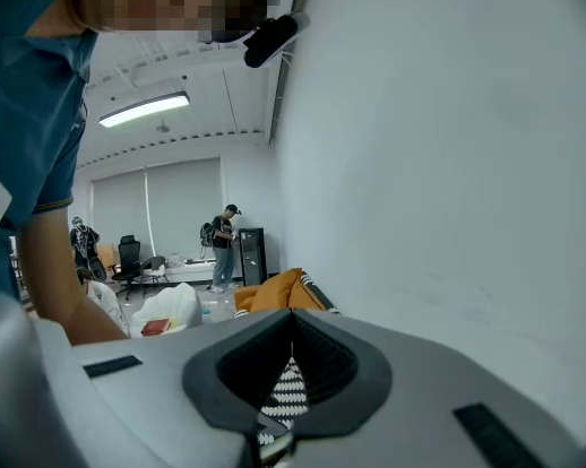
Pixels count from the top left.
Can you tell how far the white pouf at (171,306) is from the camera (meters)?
1.52 m

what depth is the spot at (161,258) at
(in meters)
2.71 m

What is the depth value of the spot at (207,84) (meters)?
1.51 m

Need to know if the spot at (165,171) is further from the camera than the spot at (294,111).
yes

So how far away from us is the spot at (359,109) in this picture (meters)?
0.51 m

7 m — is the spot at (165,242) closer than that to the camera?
yes

